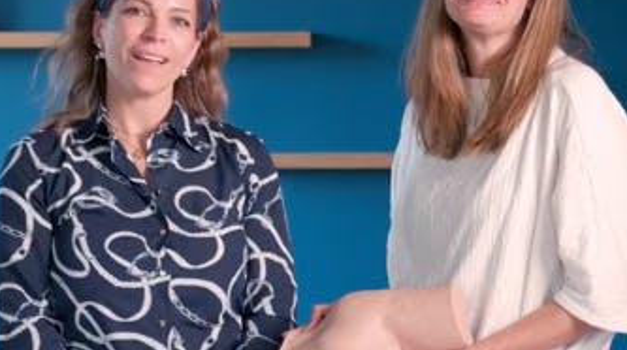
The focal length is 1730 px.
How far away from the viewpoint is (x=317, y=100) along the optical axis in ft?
14.7

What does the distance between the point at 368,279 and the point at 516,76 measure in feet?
8.00

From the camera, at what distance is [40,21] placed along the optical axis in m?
4.52

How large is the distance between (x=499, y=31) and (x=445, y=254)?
0.95ft

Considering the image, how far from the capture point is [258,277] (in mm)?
2181

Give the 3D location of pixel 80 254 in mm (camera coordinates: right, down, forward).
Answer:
(-284, 97, 2111)

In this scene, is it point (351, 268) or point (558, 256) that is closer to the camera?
point (558, 256)

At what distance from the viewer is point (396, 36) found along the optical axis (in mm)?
4481

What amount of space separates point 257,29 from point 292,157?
36 cm

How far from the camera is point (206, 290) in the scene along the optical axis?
2.13 metres

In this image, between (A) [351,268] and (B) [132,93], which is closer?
(B) [132,93]

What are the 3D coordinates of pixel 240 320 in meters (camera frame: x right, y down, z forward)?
(-0.09, 0.18, 2.16)

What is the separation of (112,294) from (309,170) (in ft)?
7.89

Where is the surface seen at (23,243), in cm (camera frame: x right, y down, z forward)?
(-35, 8, 210)

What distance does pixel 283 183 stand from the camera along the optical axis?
451cm

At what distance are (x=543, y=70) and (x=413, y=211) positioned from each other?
0.80 ft

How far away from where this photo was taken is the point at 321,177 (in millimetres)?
4504

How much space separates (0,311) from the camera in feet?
6.87

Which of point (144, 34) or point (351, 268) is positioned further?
point (351, 268)

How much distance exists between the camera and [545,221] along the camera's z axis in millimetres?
2091

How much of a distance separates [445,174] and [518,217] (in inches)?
4.9
